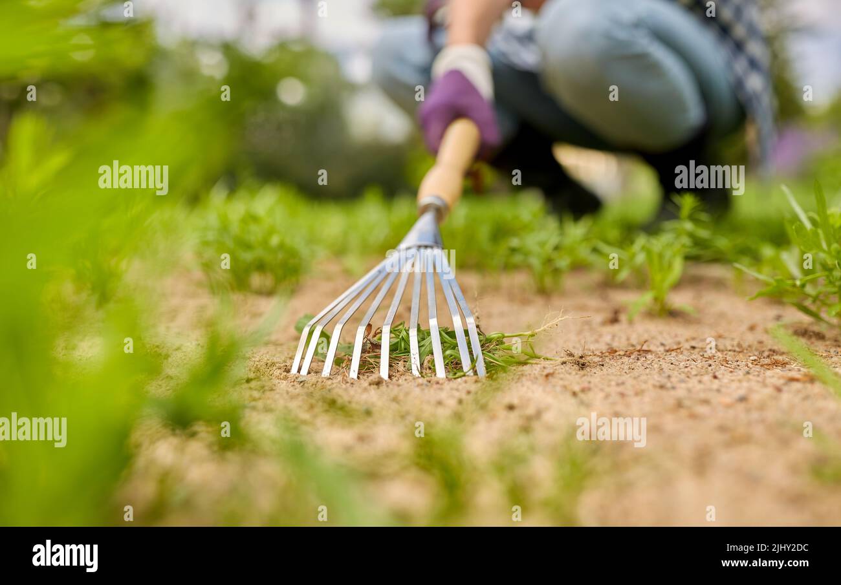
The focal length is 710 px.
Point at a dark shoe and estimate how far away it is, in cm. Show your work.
Position in the image: (545, 173)
Edge pixels: (509, 142), (594, 212)
Apparent size = sqrt((594 - 509)^2 + (212 - 142)^2) = 110 px
Real size: about 17.9 cm
Distance from the camera = focal length * real size / apparent size = 710 * 17.9 / 110 = 115.5 cm
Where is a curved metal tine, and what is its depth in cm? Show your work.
Position in the image: (414, 315)
Edge pixels: (412, 372), (419, 249)
Apparent size = sqrt((419 - 412)^2 + (372 - 249)^2) = 123 px
Real size: about 8.0 cm
Distance from the camera = focal length * real size / apparent size = 710 * 8.0 / 123 = 46.2 cm
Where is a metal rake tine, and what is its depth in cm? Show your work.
Position in the image: (391, 320)
Edge pixels: (380, 377), (408, 259)
Apparent size = sqrt((408 - 380)^2 + (377 - 259)^2) = 121 px
Real size: about 7.8 cm
Distance from the camera = focal length * real size / apparent size = 710 * 7.8 / 121 = 45.8 cm
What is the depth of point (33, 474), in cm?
23.9
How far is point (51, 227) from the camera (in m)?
0.19
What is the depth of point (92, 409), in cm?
22.5
